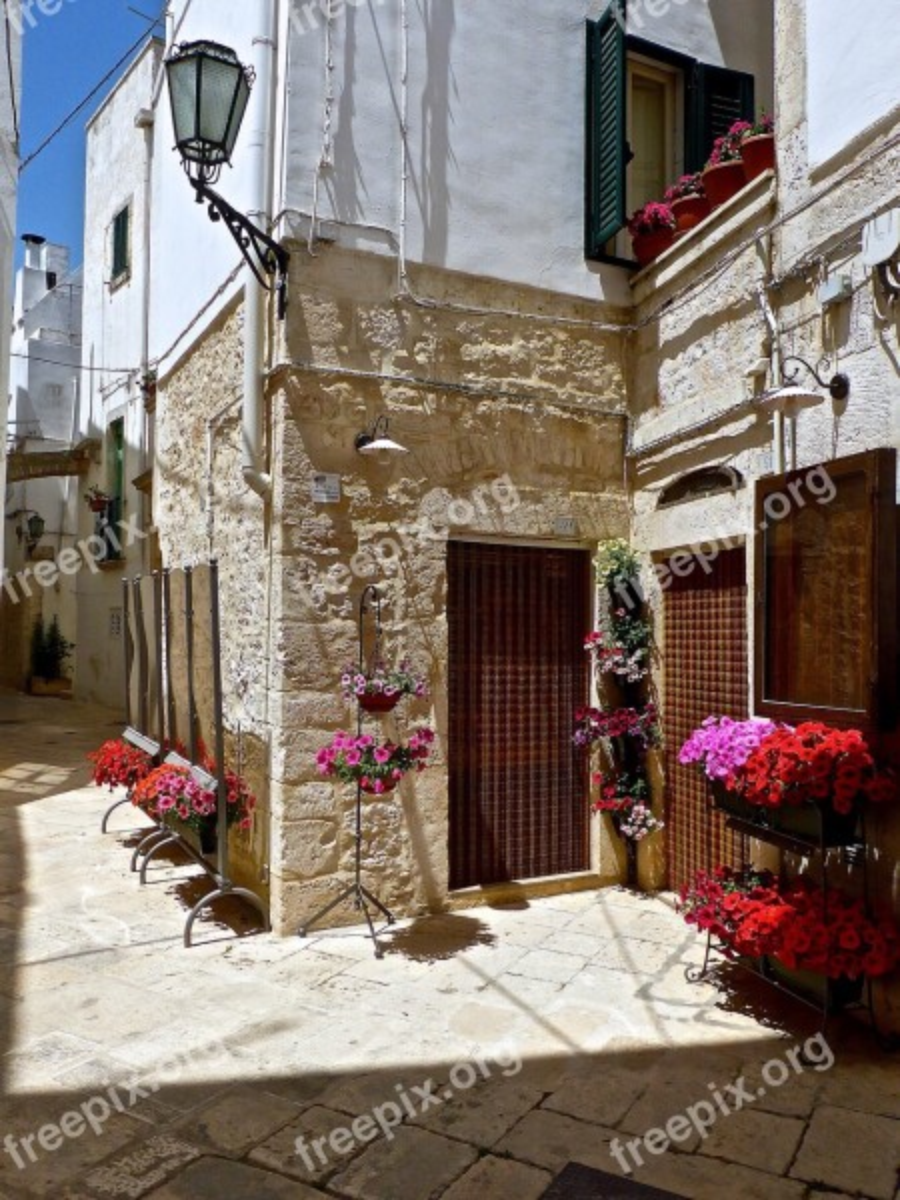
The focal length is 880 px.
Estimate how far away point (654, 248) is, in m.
5.73
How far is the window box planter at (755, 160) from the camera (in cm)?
494.5
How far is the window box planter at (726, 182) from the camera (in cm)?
520.3
